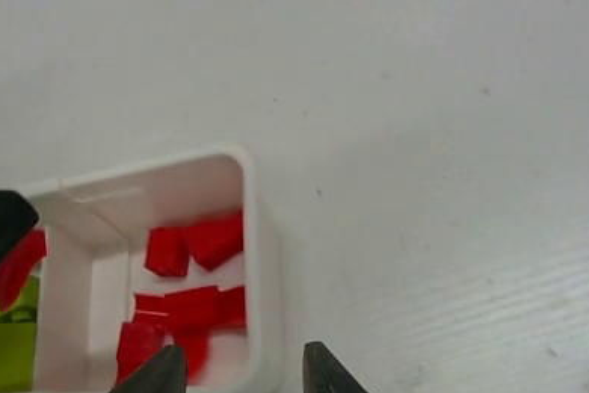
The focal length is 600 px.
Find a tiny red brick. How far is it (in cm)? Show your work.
Position in the image: (168, 260)
Edges: (166, 227), (166, 277)
Size in the image = 277 - 227 = 50 px
Physical size ≈ 2.4 cm
Depth = focal length × physical size / size in the image = 600 × 2.4 / 50 = 28.8 cm
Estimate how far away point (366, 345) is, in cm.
25.5
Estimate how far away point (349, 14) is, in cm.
30.6
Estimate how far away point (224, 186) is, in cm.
25.6
